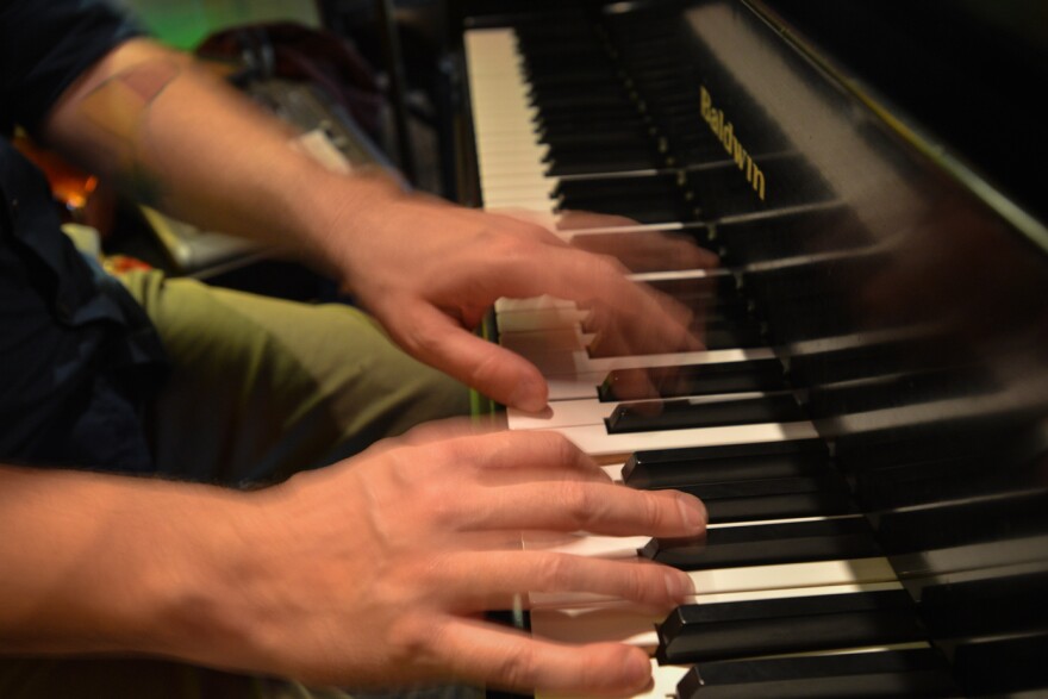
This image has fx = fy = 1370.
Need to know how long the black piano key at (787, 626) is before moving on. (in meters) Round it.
Somewhere around 0.10 meters.
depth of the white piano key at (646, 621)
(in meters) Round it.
Looks like 0.51 meters.
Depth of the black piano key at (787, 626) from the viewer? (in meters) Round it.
About 0.51 meters.
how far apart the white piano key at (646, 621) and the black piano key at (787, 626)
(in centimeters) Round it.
I'd say 5 centimeters.
